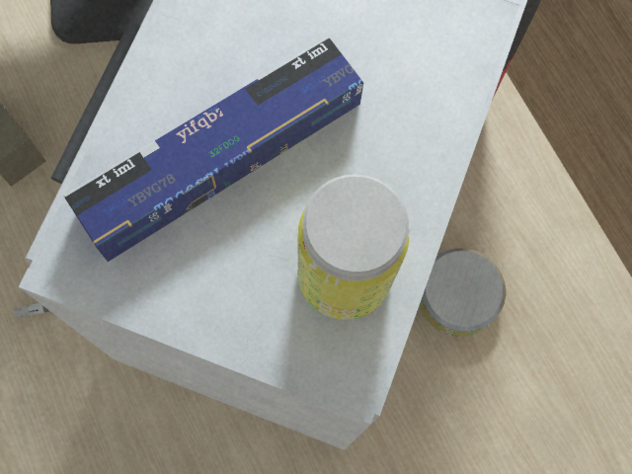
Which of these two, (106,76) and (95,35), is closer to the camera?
(106,76)

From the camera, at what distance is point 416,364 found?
880 mm

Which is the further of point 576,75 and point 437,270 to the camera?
point 576,75

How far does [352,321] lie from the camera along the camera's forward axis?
1.878ft

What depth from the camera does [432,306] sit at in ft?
2.826

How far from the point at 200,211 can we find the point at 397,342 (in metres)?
0.157

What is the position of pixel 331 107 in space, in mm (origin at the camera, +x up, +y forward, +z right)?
(87, 586, 10)

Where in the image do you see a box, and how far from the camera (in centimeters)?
(215, 148), 56.7 centimeters

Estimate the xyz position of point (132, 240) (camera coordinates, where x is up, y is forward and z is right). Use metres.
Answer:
(-0.002, 0.573, -0.120)

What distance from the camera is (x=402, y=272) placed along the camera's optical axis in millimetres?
583

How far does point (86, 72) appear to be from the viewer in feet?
3.161

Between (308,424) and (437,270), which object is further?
(437,270)

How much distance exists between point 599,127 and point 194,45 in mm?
1060

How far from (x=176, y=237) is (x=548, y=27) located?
3.691 ft

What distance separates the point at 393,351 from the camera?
56.8 centimetres

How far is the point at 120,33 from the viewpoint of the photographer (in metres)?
0.967

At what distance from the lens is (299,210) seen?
0.593 m

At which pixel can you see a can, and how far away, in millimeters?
[463, 292], 866 millimeters

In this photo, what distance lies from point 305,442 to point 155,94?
39.9 centimetres
